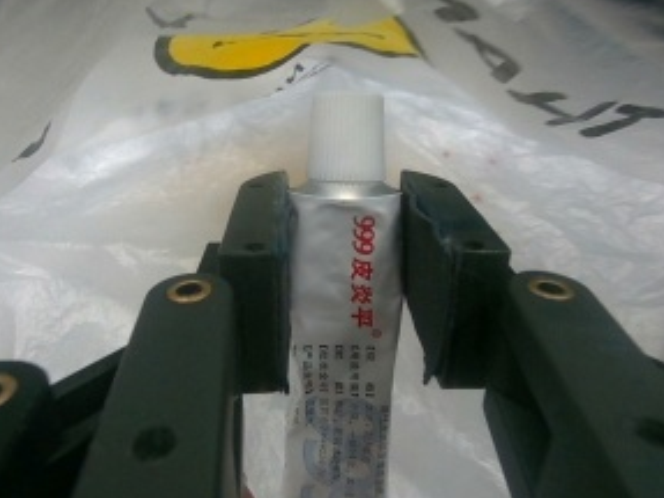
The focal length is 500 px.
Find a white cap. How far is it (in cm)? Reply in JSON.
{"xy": [345, 114], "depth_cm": 10.6}
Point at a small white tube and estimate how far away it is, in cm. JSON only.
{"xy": [345, 249], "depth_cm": 10.0}
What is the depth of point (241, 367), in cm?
8.1
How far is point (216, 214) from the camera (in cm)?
22.7
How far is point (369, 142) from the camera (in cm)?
10.7
